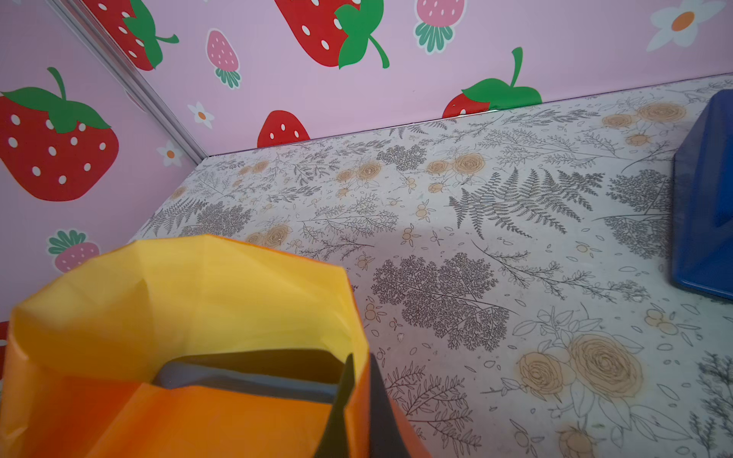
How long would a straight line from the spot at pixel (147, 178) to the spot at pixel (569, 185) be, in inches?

about 32.1 inches

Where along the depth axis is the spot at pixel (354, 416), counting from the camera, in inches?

about 2.6 inches

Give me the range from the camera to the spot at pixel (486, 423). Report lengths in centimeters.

about 18.3 centimeters

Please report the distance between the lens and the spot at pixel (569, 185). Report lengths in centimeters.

about 28.6 centimeters

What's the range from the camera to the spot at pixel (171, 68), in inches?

about 21.7 inches

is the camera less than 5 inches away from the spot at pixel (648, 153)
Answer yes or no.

no

